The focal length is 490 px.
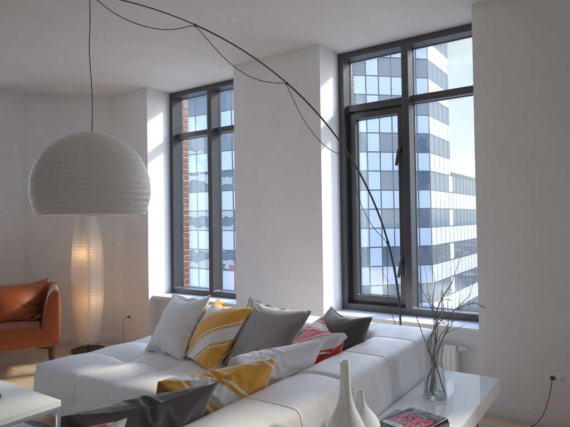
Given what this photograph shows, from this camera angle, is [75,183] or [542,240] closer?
[75,183]

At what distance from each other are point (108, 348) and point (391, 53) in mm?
3510

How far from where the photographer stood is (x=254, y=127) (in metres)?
4.79

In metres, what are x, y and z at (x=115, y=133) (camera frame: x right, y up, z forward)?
(-2.06, 0.98, 6.00)

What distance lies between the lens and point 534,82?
3.40 metres

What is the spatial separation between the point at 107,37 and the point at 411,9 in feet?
8.19

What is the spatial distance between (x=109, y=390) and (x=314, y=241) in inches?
81.3

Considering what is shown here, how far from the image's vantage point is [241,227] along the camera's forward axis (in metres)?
4.86

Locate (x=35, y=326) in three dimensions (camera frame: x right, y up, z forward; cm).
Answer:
(-239, -108, 472)

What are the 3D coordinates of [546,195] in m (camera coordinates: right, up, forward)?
(1.78, 0.12, 3.35)

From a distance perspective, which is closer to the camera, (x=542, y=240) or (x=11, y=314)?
(x=542, y=240)

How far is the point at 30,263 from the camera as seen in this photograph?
5.84 m

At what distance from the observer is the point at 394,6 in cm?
366

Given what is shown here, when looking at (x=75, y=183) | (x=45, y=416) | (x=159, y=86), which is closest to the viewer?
(x=75, y=183)

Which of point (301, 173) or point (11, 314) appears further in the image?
point (11, 314)

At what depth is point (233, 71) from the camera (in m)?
4.95

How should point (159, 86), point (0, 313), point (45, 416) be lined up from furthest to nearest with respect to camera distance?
1. point (159, 86)
2. point (0, 313)
3. point (45, 416)

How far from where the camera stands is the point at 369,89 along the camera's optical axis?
461 cm

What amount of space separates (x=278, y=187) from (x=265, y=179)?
0.58 ft

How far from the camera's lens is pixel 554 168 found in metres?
3.33

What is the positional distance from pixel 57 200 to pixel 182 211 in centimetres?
368

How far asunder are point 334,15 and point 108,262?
396 cm

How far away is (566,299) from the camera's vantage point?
3.28 metres
